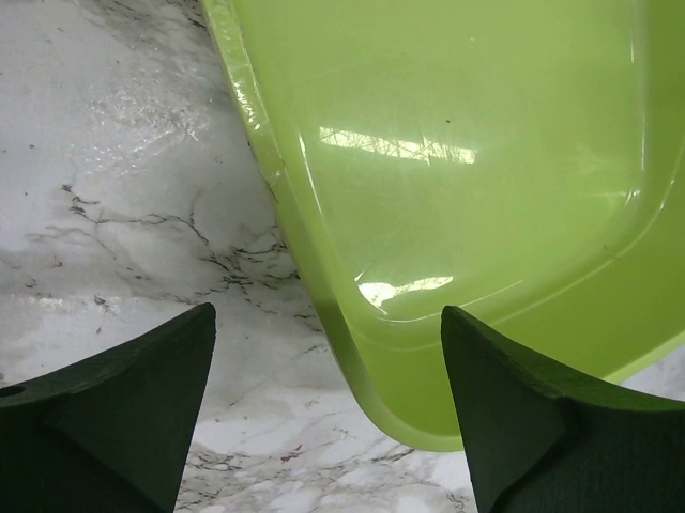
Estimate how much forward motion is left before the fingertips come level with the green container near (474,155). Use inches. 4.7
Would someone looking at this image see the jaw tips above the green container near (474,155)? No
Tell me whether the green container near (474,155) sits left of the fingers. No
